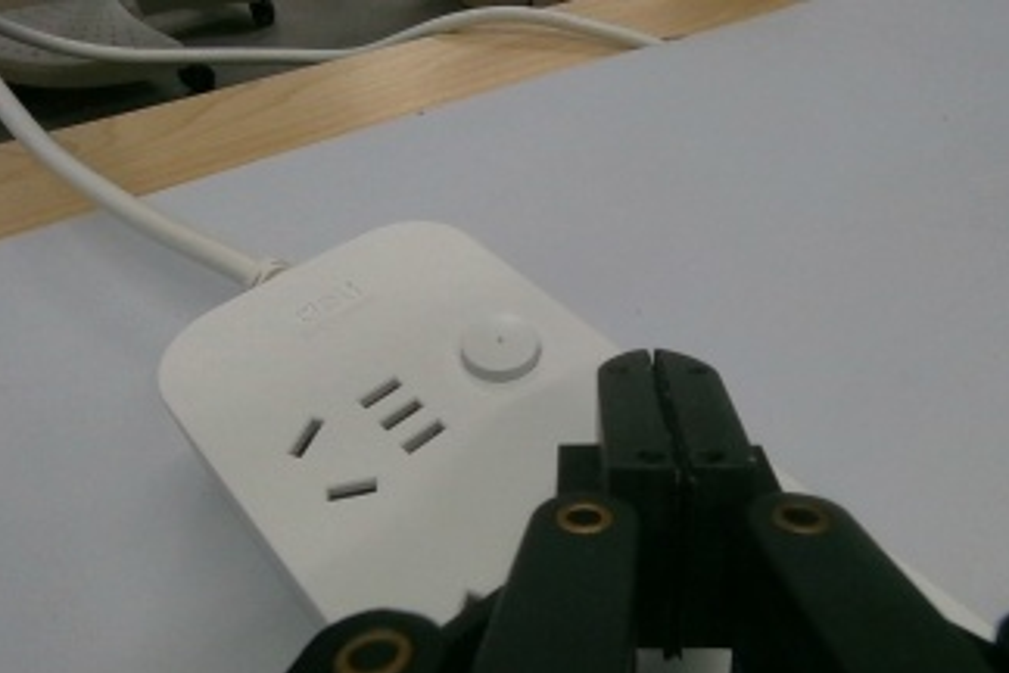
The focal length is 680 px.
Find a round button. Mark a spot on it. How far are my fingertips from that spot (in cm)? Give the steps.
Where the fingertips would meet: pixel (640, 419), depth: about 11.4 cm
Round button: pixel (496, 347), depth: about 12.2 cm
Ahead = object depth - fingertip depth = 12.2 - 11.4 = 0.8 cm
Right of the fingertips: about -2.5 cm
Down from the fingertips: about -1.2 cm
Straight-line distance = sqrt(ahead^2 + right^2 + down^2) = sqrt(0.8^2 + (-2.5)^2 + (-1.2)^2) = 2.9 cm
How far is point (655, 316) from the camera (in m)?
0.178
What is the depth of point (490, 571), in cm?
9.8
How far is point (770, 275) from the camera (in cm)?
19.0
